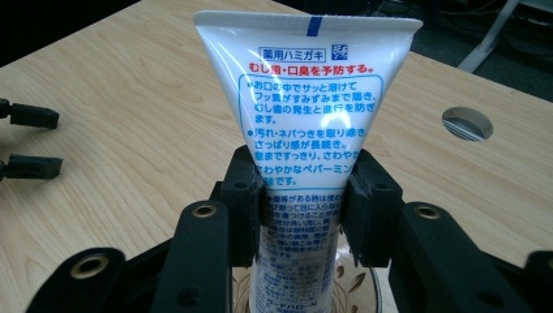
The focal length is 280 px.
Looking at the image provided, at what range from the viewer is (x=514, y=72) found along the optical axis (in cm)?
130.7

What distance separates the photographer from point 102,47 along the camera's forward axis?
0.427 meters

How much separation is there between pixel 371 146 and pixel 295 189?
22.5cm

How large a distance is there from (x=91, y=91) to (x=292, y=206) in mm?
386

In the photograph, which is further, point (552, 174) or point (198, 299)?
point (552, 174)

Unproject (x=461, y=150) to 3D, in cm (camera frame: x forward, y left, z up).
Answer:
(28.1, -18.4, 0.6)

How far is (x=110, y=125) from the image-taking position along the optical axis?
0.328 m

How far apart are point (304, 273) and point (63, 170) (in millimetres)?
307

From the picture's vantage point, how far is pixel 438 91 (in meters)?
0.331

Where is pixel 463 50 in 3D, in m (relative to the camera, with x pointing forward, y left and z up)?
(1.395, -0.931, 0.526)

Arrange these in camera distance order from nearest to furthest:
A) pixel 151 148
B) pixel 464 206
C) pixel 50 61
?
1. pixel 464 206
2. pixel 151 148
3. pixel 50 61

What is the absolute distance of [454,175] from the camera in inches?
10.43

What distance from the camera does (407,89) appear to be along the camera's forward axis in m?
0.336

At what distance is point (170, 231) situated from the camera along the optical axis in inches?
9.70

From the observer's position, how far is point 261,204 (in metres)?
0.084

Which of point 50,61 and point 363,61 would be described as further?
point 50,61

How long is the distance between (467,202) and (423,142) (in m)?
0.071

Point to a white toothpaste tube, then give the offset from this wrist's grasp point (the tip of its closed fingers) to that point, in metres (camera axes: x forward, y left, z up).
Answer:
(307,123), offset (-0.032, 0.000, 0.016)
